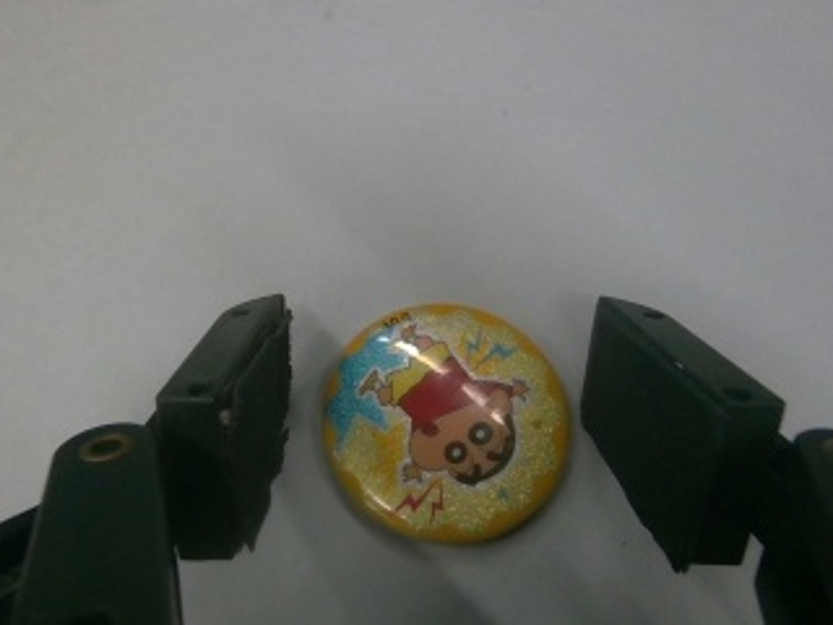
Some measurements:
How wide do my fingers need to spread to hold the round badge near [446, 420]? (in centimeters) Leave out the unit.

4.5

